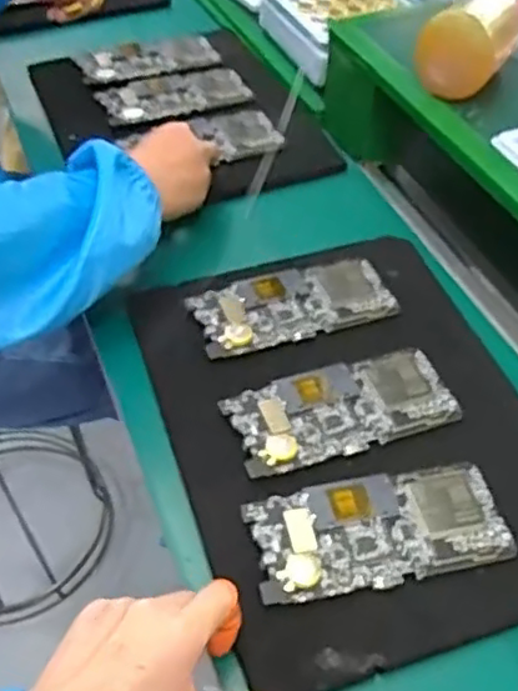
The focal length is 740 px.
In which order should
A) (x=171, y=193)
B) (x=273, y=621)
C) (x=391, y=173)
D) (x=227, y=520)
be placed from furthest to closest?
(x=391, y=173) → (x=171, y=193) → (x=227, y=520) → (x=273, y=621)

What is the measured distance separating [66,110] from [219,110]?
0.153 meters

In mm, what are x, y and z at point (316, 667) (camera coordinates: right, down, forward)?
(32, 177, 392)

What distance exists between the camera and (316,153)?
29.03 inches

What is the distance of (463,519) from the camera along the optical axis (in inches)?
17.64

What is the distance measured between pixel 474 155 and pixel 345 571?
0.331 meters

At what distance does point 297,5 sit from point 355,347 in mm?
452

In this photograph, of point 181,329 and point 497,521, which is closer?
point 497,521

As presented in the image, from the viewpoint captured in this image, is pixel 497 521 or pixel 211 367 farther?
pixel 211 367

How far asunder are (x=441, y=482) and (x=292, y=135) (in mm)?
416

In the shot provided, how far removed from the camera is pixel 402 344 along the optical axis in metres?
0.554

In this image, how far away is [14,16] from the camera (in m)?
0.892

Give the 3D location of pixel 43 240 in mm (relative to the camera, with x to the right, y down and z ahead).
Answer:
(-142, -68, 501)

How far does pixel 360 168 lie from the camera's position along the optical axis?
729 mm

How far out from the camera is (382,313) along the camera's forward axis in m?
0.578

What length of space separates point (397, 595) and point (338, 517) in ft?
0.193

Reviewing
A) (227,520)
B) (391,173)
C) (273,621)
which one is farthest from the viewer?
(391,173)

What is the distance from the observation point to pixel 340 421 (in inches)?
19.80

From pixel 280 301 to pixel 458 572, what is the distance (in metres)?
0.251

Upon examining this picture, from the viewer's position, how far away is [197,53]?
0.862 m

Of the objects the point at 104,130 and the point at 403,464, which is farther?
the point at 104,130

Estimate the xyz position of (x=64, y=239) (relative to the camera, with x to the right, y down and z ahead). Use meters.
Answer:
(-0.132, -0.071, 0.516)

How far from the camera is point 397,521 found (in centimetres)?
44.7
